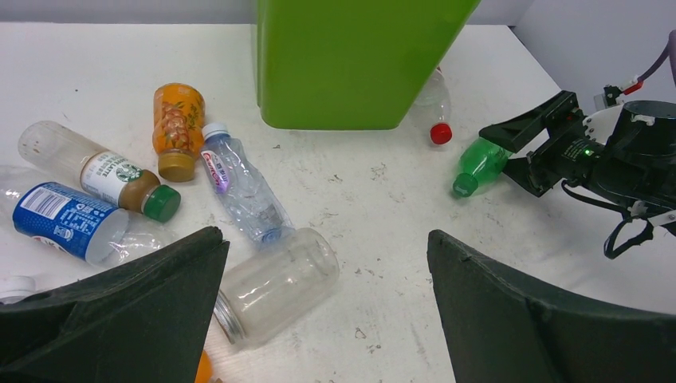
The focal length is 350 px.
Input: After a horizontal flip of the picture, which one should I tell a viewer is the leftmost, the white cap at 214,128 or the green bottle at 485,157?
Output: The green bottle.
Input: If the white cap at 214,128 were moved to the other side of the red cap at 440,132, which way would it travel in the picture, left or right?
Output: Right.
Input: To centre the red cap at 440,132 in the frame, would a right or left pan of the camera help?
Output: Right.
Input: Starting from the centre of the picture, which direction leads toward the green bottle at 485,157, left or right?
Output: Right.
